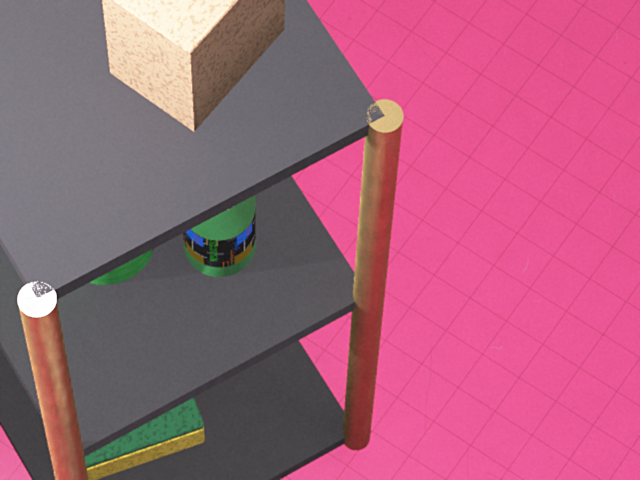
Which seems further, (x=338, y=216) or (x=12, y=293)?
(x=338, y=216)

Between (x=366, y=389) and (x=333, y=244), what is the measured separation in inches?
5.83

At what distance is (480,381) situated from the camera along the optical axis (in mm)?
1942

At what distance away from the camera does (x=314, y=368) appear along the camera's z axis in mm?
1930

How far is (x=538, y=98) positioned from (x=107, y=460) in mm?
436

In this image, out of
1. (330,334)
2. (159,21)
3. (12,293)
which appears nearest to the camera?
(159,21)

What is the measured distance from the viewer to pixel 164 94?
1.444 meters

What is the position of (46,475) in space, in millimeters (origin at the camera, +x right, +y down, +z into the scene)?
(-190, 163, 1893)

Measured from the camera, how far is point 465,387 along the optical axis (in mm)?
1940

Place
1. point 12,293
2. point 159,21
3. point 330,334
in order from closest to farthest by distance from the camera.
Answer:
point 159,21
point 12,293
point 330,334

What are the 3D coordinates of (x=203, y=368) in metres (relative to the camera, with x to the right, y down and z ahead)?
(-0.071, 0.078, 1.666)

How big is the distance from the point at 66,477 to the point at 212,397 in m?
0.288

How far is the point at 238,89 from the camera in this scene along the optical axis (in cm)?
147.0

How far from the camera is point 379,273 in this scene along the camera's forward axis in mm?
1636

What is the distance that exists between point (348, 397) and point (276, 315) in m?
0.172

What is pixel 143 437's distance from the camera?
186.9 centimetres

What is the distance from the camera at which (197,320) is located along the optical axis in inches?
66.09

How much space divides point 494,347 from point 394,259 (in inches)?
3.87

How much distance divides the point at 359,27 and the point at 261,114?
0.604 m

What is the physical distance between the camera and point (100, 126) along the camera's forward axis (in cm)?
145.9

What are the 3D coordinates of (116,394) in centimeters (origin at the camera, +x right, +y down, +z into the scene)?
(-12.4, 9.4, 165.8)

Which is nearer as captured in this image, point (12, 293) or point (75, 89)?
point (75, 89)

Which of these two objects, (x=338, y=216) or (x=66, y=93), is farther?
(x=338, y=216)
